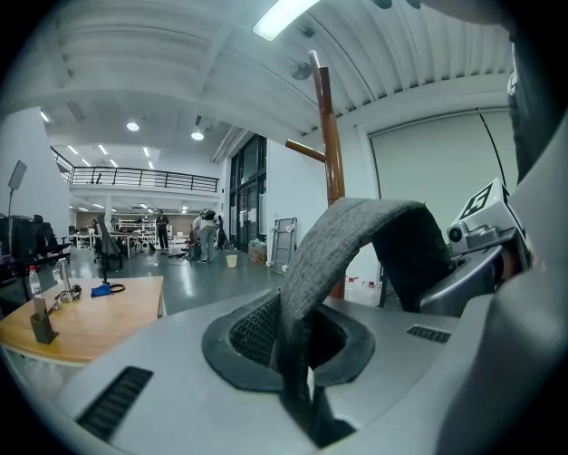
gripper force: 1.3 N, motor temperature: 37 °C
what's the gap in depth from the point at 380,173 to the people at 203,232 1.50 metres
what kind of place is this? it's a big indoor workshop or lab with a high white ceiling and an upper level with railings.
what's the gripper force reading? 1.3 N
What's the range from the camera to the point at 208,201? 6.20 metres
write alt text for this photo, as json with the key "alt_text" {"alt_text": "fisheye view of a large indoor workspace, with a curved grey fabric piece up close, a wooden table to the left and people in the background"}
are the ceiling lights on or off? they're on
